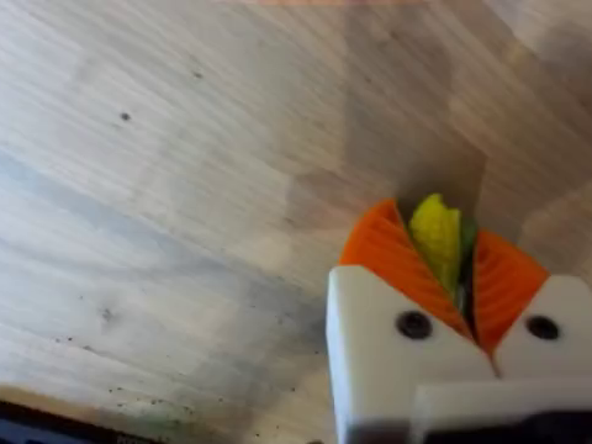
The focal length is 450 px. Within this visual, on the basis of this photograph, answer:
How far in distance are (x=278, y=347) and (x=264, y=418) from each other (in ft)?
0.19

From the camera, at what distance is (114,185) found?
0.612 ft

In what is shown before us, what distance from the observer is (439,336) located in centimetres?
11.3

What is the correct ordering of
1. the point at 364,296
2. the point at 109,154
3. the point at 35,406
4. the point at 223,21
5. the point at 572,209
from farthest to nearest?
the point at 35,406 > the point at 572,209 > the point at 109,154 > the point at 223,21 > the point at 364,296

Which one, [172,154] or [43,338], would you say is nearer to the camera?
[172,154]

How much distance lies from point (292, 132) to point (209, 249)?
6.6 centimetres

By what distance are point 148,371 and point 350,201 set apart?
140mm

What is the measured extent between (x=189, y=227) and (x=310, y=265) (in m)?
0.06

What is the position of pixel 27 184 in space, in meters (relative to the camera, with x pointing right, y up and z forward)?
(-0.106, 0.015, 0.185)

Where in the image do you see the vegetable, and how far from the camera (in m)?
[435,241], 0.181 m

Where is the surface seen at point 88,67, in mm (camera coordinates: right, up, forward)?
(-74, 55, 165)

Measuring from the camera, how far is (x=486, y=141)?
18.4 centimetres

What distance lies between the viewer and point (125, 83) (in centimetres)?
16.8

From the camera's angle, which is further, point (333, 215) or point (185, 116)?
point (333, 215)

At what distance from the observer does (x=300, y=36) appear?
6.39 inches

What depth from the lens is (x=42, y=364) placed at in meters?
0.23

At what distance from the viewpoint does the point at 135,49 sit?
16.2 cm

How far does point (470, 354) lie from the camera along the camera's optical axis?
107 millimetres
